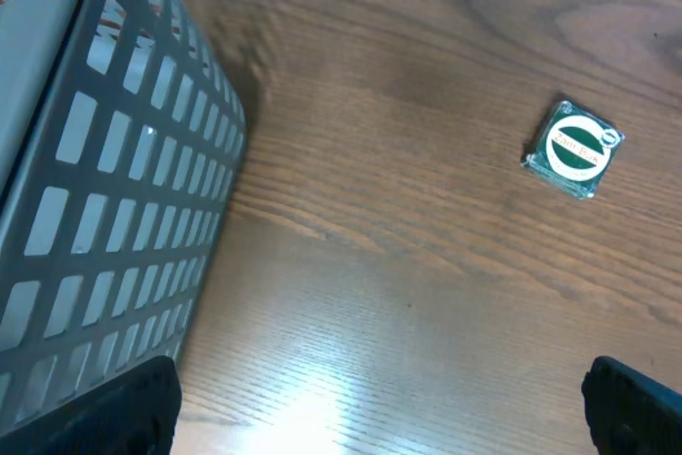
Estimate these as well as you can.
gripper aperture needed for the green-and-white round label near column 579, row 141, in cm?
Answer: 5.6 centimetres, roughly.
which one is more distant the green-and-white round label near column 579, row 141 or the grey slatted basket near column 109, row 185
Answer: That's the green-and-white round label.
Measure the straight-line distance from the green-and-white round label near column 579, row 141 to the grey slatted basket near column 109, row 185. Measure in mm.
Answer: Best guess: 344 millimetres.
